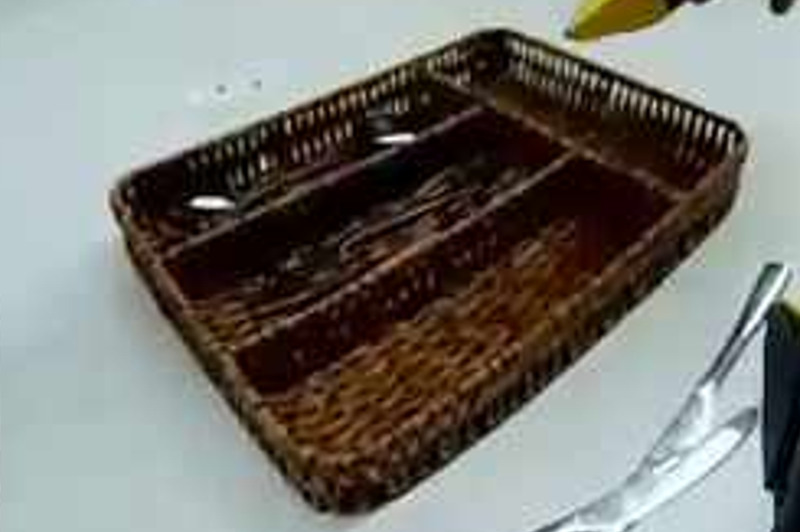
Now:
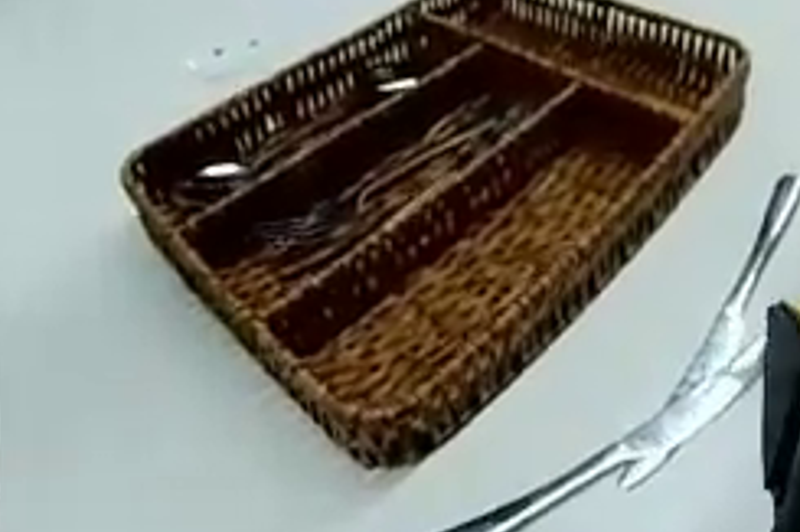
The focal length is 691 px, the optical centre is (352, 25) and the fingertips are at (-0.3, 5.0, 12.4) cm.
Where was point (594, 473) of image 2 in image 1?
out of view
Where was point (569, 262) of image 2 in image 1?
[545, 331]
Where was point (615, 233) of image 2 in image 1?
[594, 306]
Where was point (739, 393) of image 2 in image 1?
[707, 471]
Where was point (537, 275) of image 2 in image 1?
[510, 340]
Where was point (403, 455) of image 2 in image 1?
[355, 503]
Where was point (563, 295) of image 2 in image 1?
[535, 362]
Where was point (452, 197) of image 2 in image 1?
[435, 255]
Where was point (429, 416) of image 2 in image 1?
[385, 467]
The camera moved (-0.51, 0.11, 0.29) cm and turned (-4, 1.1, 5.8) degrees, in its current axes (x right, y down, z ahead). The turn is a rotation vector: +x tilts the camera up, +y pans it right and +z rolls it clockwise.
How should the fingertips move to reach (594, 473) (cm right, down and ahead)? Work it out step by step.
Match in image 1: out of view, so can't triangulate
Depth ~ 23.8 cm
Right of the camera ~ 10.4 cm
Down from the camera ~ 19.2 cm
Offset = (right, down, depth) - fingertips = (10.4, 19.2, 23.8) - (-0.3, 5.0, 12.4) = (10.7, 14.2, 11.4) cm
Between the fingers? no
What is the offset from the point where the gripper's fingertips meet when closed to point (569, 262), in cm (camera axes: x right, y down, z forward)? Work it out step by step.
Match in image 1: (545, 331)
Lens distortion: too large to triangulate
Depth ~ 29.8 cm
Right of the camera ~ 10.1 cm
Down from the camera ~ 11.1 cm
Offset = (right, down, depth) - fingertips = (10.1, 11.1, 29.8) - (-0.3, 5.0, 12.4) = (10.4, 6.1, 17.4) cm
Between the fingers? no
